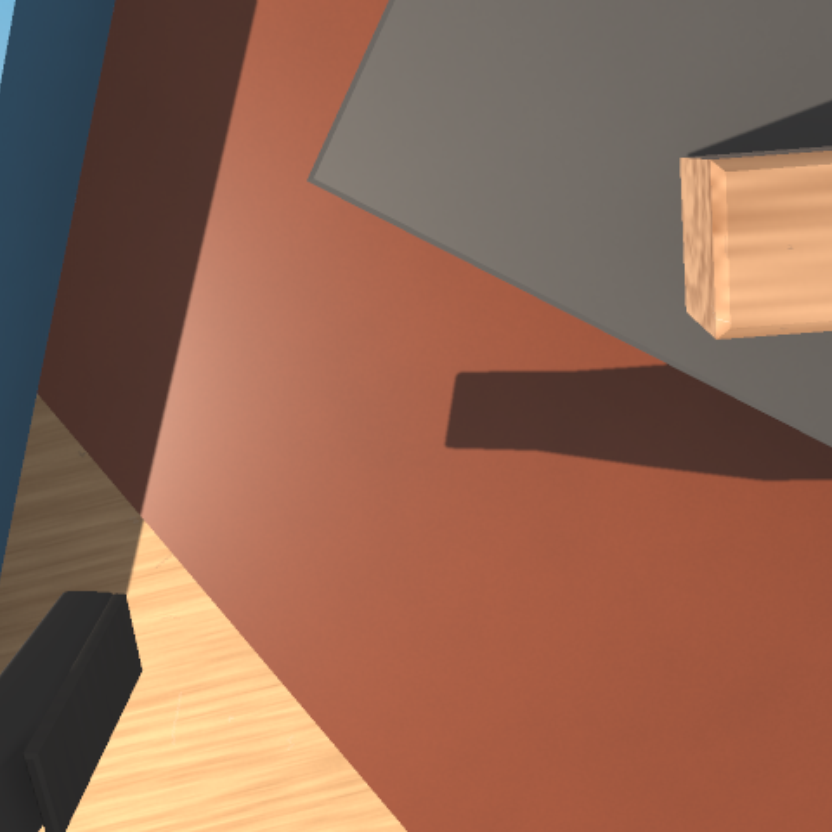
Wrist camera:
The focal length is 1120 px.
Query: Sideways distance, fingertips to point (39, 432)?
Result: left: 0.088 m
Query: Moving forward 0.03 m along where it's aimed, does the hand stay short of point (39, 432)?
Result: yes
